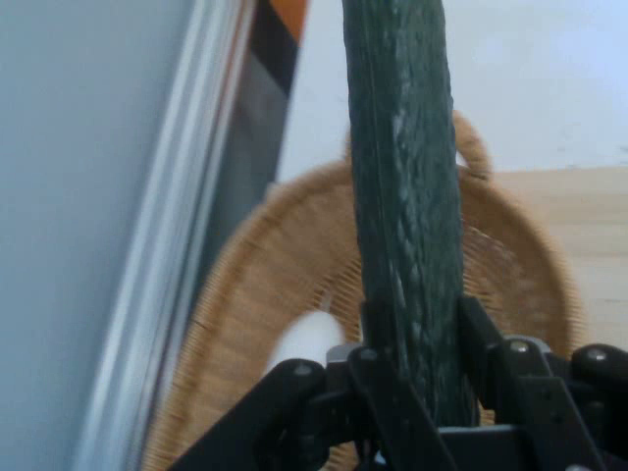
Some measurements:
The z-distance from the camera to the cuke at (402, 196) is 15.9 cm.
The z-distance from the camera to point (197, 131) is 59.6 cm.
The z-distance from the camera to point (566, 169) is 44.6 cm.
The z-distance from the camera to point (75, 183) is 51.9 cm.
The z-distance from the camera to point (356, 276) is 47.3 cm.
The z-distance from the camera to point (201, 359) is 45.3 cm.
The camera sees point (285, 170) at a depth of 54.2 cm.
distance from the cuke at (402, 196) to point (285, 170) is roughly 39.0 cm
